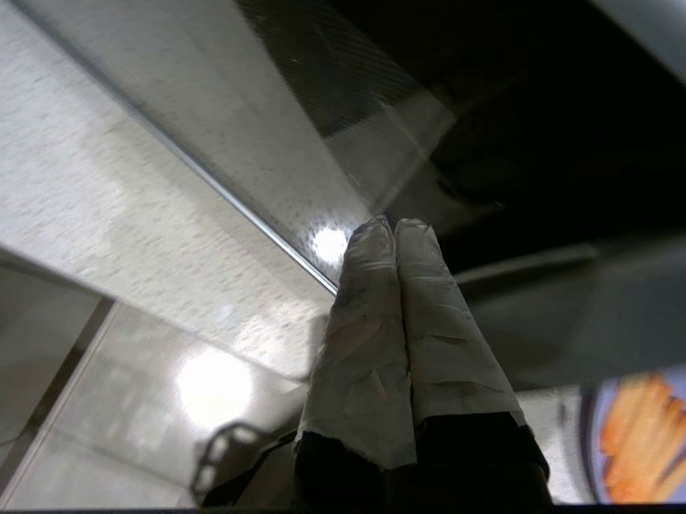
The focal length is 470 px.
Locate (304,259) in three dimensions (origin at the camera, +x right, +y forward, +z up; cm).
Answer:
(-2.8, 34.1, -0.2)

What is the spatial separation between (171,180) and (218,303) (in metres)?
0.097

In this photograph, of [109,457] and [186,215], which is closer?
[186,215]

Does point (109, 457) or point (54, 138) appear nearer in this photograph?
point (54, 138)

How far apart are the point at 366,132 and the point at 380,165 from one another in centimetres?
2.9

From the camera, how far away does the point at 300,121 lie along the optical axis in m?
0.362

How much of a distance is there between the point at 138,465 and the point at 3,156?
965 millimetres

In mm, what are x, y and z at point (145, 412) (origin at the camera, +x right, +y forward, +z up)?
(-469, 1101, -371)

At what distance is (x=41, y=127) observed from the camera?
0.336 meters

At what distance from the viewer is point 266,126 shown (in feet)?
1.178

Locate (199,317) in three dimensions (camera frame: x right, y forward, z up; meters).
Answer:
(-0.099, 0.322, -0.042)

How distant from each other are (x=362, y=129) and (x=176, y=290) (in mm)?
184

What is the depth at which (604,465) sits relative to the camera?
1.089ft

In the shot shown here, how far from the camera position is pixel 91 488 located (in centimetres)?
105.6

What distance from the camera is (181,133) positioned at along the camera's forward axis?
34.9 cm

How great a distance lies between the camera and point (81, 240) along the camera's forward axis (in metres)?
0.323

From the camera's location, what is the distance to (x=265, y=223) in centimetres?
34.3

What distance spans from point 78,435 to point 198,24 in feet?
3.470

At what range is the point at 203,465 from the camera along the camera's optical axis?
3.591 feet

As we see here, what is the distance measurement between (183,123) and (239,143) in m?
0.044
